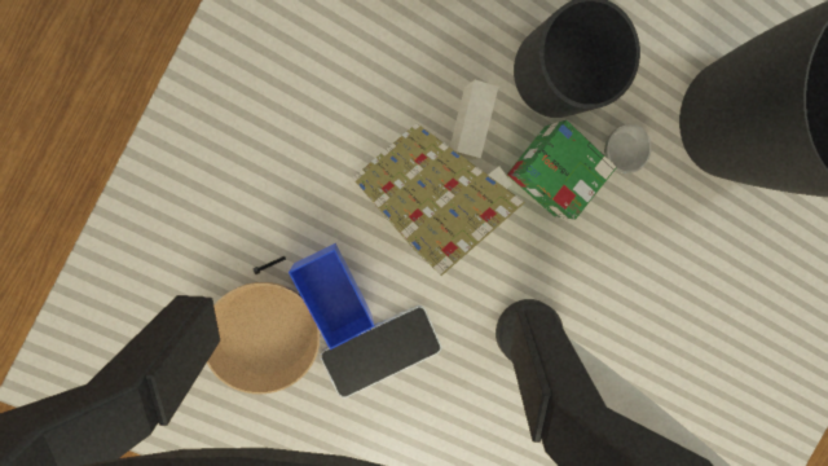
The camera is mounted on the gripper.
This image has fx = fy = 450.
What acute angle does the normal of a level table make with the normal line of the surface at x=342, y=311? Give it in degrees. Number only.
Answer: 0
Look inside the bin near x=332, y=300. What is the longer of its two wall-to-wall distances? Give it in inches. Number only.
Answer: 3.9
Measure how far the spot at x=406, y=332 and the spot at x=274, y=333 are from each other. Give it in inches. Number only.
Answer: 6.5
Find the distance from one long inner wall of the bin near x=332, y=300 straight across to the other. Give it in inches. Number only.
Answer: 2.1
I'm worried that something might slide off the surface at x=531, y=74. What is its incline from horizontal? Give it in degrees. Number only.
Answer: 89
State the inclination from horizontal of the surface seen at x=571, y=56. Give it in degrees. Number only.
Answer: 0
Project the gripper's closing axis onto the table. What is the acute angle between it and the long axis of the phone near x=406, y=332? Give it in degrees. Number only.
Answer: 26
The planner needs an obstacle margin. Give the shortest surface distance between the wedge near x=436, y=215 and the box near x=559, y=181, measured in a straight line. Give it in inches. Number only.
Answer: 1.9
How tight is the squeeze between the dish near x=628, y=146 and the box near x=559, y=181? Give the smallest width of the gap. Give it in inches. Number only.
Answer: 0.7
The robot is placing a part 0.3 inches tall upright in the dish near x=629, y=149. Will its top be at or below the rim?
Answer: Yep.
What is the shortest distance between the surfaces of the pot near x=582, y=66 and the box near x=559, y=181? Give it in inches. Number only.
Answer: 0.4
